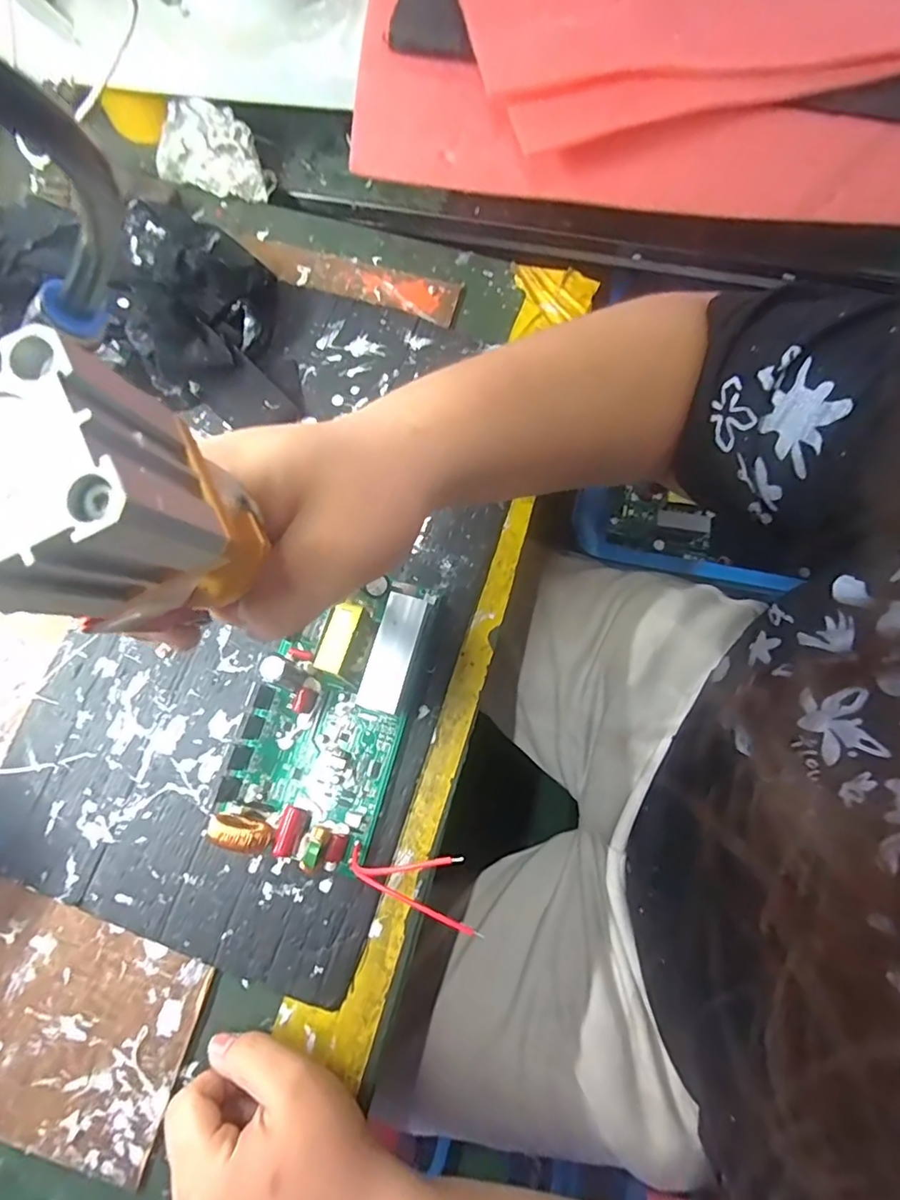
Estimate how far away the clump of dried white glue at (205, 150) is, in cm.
48.1
